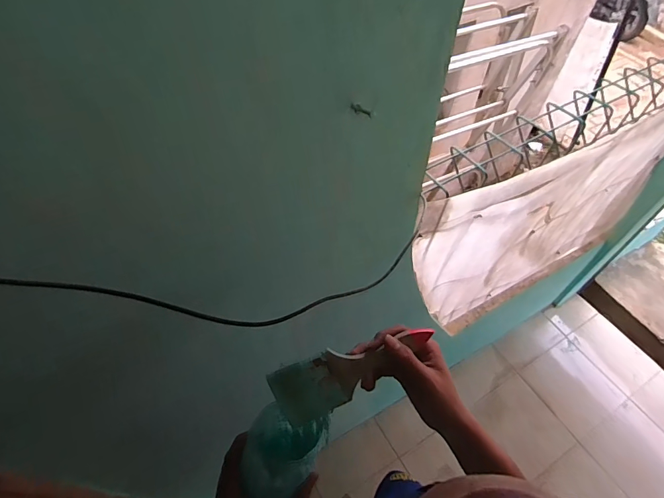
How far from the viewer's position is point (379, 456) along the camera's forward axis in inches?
73.68

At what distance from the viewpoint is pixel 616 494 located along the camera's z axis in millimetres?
1620

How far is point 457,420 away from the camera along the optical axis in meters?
0.44

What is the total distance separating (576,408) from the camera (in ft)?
6.54

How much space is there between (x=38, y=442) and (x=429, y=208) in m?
0.77

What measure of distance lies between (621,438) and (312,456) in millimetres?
2144

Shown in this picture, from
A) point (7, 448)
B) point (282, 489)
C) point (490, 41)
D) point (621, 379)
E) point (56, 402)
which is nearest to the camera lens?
point (282, 489)

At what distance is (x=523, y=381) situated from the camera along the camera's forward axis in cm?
195.7

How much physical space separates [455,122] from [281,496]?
7.167ft

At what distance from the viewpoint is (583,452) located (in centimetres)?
173.9

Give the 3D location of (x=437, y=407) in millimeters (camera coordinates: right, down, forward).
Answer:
(122, 183, 453)

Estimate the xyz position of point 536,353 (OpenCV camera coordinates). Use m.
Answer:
(1.150, 0.587, 2.205)

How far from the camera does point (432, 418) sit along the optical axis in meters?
0.47

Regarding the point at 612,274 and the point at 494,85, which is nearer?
the point at 494,85

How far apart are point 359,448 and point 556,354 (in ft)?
3.91

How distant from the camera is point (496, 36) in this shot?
5.876 feet

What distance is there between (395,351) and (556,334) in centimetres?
213.7

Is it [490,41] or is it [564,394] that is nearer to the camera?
[490,41]

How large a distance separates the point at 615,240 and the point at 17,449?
2.19 metres

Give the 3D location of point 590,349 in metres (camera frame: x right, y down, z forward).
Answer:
(1.423, 0.557, 2.162)

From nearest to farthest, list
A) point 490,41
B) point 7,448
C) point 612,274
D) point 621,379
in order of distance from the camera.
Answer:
point 7,448, point 490,41, point 621,379, point 612,274

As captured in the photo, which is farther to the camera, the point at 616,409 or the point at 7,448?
the point at 616,409

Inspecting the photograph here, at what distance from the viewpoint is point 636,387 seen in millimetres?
1965
